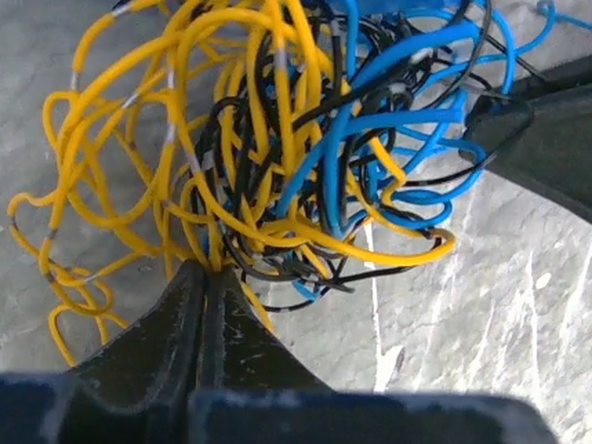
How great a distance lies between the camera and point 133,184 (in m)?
0.150

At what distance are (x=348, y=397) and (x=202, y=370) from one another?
0.051 metres

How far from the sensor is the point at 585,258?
26.5cm

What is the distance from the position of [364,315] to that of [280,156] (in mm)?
103

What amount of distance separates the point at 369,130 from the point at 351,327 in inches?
4.09

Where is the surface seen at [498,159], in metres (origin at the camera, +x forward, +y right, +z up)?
(0.154, 0.050, 0.016)

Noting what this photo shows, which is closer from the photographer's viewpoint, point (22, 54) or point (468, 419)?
point (468, 419)

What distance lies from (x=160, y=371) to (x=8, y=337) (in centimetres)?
8.2

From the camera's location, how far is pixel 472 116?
15.9 centimetres

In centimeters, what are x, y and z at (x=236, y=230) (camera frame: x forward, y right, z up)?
(12.5, -1.3, -0.2)

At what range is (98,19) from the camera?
0.127 m

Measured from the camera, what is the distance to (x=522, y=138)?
149 millimetres

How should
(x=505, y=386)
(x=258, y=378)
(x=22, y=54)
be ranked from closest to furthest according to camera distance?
(x=258, y=378) → (x=22, y=54) → (x=505, y=386)

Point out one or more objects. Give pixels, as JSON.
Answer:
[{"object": "cables", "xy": [261, 134]}]

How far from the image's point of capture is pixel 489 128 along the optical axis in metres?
0.151

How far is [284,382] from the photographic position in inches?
3.11

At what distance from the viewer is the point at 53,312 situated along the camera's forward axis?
0.480 feet

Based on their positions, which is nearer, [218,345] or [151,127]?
[218,345]
